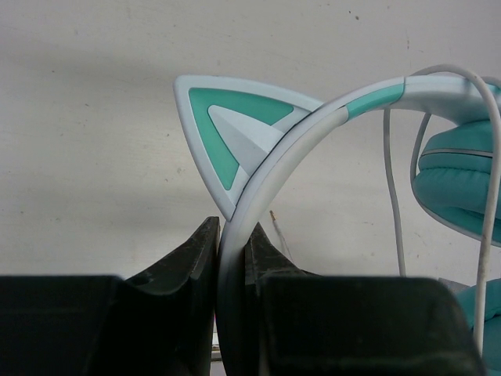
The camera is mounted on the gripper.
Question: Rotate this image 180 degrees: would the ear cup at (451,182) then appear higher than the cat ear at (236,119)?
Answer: yes

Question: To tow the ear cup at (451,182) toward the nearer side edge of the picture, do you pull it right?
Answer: yes

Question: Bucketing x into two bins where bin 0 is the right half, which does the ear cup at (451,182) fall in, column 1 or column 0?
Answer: column 0

